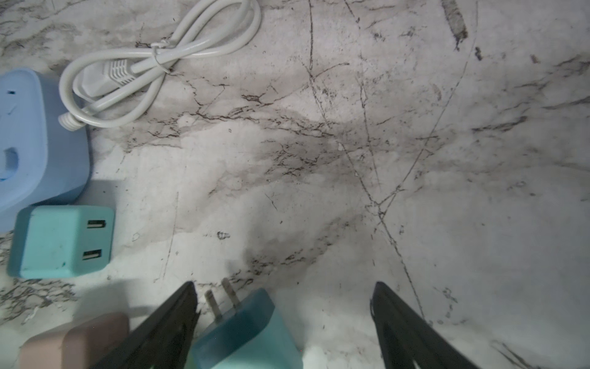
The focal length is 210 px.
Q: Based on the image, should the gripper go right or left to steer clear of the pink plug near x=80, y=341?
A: Right
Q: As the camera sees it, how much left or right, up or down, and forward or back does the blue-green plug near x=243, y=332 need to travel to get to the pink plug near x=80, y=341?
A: 8.9 cm to the left / 1.3 cm down / 1.1 cm forward
